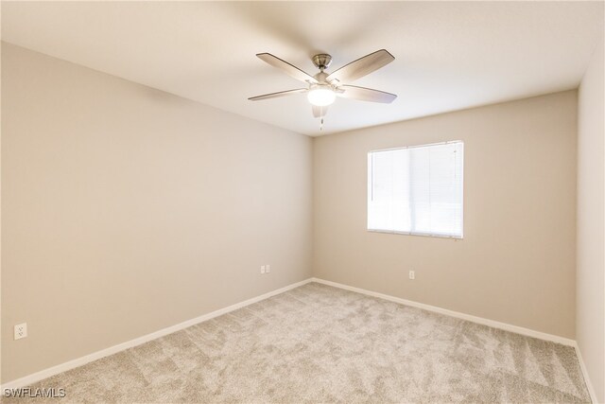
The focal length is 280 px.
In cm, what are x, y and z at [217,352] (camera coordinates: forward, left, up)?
(262, 79, -140)

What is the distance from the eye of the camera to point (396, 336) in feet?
9.65

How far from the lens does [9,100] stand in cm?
207

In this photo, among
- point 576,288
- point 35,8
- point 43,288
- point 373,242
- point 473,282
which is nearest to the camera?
point 35,8

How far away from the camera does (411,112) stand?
11.5ft

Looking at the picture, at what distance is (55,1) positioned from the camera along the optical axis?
5.33 feet

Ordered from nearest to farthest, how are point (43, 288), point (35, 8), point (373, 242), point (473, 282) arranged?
point (35, 8)
point (43, 288)
point (473, 282)
point (373, 242)

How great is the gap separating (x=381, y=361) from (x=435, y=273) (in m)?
1.61

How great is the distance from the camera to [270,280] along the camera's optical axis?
4.18 meters

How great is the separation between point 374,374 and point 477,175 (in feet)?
8.04

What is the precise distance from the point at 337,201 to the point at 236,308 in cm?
222

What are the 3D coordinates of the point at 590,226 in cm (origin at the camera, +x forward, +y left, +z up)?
(215, -219, -19)

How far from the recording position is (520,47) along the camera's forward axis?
201cm

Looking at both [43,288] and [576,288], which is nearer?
[43,288]

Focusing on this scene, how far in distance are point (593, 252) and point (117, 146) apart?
400 cm

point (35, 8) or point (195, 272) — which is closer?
point (35, 8)

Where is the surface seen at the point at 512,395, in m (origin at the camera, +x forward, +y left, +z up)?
(2.05, -1.53, -1.41)

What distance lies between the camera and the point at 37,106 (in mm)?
2195

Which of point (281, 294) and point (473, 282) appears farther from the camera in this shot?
point (281, 294)

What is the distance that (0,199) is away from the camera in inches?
79.8

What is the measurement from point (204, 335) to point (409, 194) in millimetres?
3067

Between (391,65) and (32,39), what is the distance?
105 inches

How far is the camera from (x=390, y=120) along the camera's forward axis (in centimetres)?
390
